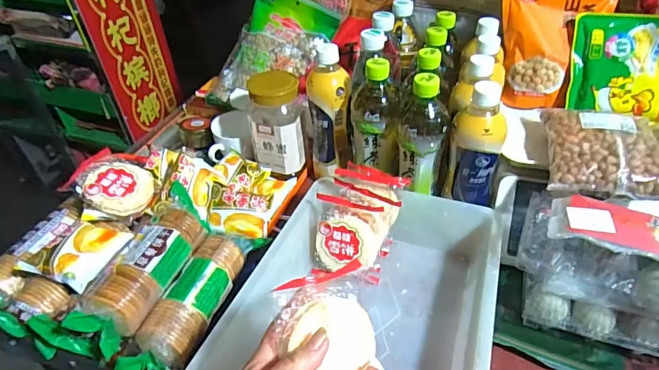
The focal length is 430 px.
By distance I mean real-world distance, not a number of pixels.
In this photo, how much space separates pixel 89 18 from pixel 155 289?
125.0cm

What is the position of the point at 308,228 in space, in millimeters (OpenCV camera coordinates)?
(-26, 55, 550)

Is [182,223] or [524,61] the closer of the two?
[182,223]

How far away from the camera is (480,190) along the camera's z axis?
1.794 feet

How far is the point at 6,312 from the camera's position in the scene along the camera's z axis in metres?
0.472

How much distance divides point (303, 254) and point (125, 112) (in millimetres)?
1261

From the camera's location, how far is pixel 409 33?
70.0 cm

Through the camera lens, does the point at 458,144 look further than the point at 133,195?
No

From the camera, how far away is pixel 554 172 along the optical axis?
488mm

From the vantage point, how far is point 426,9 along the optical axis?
0.814 metres

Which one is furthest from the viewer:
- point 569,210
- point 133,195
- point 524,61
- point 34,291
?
point 524,61

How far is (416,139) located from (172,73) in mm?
1472

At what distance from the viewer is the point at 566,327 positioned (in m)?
0.446

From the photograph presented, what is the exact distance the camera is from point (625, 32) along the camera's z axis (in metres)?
0.575

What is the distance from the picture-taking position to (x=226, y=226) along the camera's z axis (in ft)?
1.895

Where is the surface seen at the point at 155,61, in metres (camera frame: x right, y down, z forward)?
(-0.652, -0.462, 1.653)

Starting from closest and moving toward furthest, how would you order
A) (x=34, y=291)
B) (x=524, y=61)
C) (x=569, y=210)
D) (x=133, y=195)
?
(x=569, y=210) → (x=34, y=291) → (x=133, y=195) → (x=524, y=61)

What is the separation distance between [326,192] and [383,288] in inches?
5.90

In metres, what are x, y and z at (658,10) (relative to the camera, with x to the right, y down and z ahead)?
(0.455, -0.241, 0.575)

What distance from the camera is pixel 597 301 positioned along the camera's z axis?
0.428 m

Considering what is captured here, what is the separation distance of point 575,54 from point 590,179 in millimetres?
229

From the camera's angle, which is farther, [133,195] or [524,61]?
[524,61]

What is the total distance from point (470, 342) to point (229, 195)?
13.46 inches
